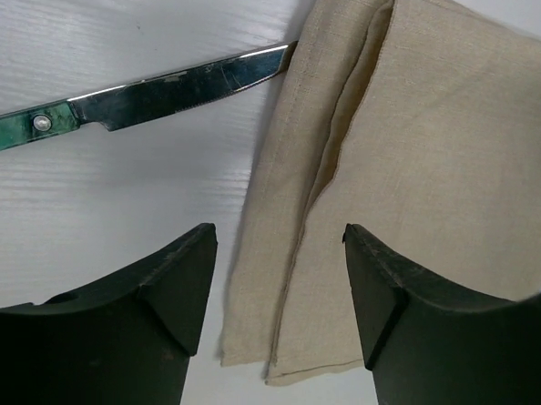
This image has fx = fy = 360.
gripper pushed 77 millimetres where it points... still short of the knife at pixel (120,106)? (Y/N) N.
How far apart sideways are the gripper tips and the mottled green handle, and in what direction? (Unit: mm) Left: 104 millimetres.
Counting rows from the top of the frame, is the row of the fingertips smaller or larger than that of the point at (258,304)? Smaller.
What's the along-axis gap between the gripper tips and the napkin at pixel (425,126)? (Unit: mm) 81 millimetres.
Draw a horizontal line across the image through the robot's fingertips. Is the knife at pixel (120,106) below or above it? Above.
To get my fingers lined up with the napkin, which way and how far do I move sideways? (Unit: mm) Right: 85 millimetres.
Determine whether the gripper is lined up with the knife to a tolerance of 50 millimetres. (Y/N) N.
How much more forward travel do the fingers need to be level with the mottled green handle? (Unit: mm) 27 millimetres.
